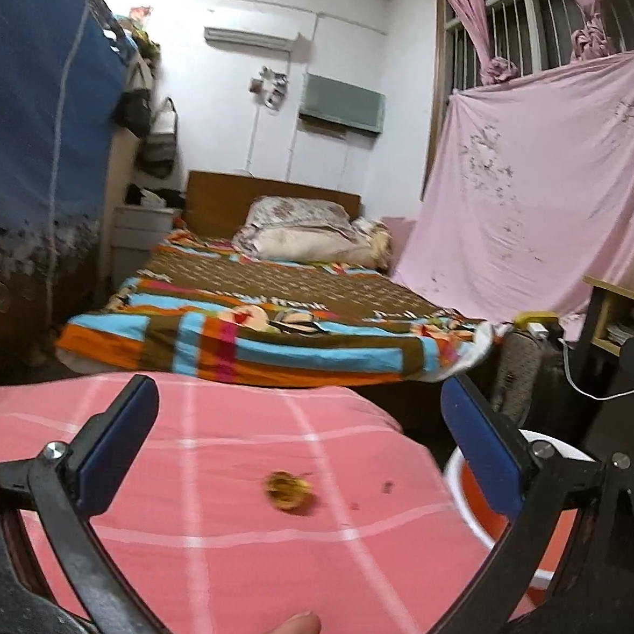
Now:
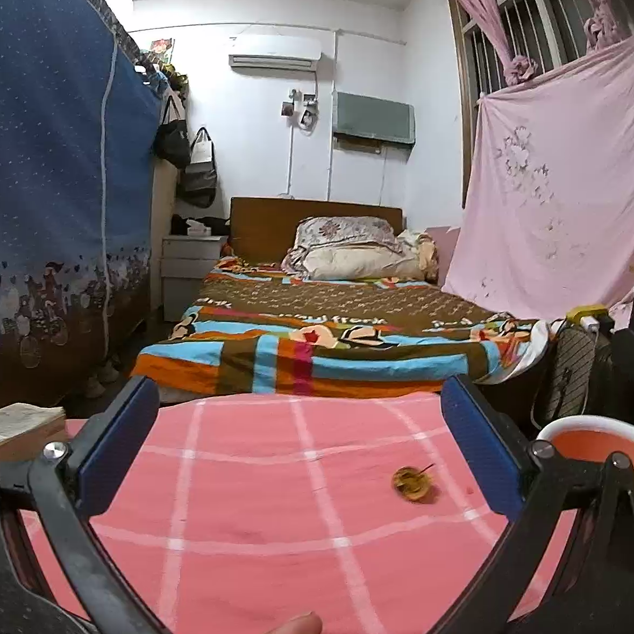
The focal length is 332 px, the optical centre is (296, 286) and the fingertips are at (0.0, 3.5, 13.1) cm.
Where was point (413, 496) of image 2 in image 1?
[284, 505]
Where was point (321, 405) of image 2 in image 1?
[218, 391]
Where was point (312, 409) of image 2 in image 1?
[205, 395]
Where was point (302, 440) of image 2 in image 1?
[184, 427]
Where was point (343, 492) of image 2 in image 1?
[212, 489]
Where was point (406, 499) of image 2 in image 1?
[277, 507]
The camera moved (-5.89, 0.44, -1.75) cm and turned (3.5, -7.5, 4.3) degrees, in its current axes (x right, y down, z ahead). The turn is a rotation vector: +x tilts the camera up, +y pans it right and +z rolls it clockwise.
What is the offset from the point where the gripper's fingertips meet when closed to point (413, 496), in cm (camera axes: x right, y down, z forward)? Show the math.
Same point in image 1: (284, 505)
Lens distortion: too large to triangulate
Depth ≈ 19.7 cm
Right of the camera ≈ 8.7 cm
Down from the camera ≈ 15.5 cm
From the fingertips = (right, down, depth) − fingertips = (8.7, 15.5, 19.7) − (0.0, 3.5, 13.1) = (8.7, 12.0, 6.6) cm
If I closed now, would that point be between the fingertips? no
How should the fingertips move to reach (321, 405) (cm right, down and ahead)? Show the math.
Same point in image 1: (218, 391)
Lens distortion: too large to triangulate
Depth ≈ 34.6 cm
Right of the camera ≈ 2.8 cm
Down from the camera ≈ 13.0 cm
From the fingertips = (right, down, depth) − fingertips = (2.8, 13.0, 34.6) − (0.0, 3.5, 13.1) = (2.8, 9.5, 21.5) cm
If I closed now, would that point be between the fingertips? no
